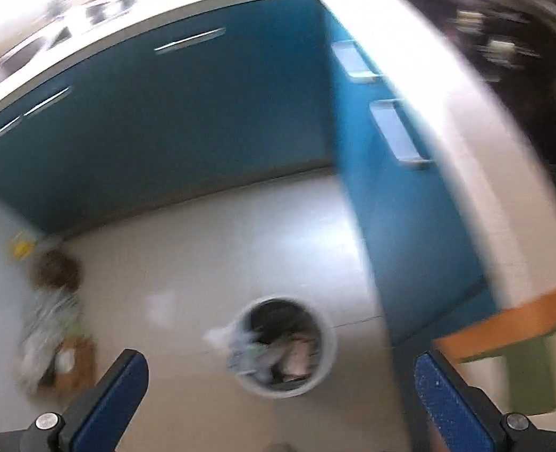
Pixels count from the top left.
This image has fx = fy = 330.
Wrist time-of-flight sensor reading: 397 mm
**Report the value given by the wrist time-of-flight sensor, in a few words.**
397 mm

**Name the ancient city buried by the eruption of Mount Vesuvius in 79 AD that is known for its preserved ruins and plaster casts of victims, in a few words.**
Pompeii

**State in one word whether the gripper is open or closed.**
Open

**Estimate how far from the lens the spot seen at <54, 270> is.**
about 102.2 cm

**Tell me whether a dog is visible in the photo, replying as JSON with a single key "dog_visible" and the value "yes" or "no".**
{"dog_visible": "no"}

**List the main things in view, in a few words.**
Cabinets, countertops, sink, round bin, tiled floor, gripper fingers

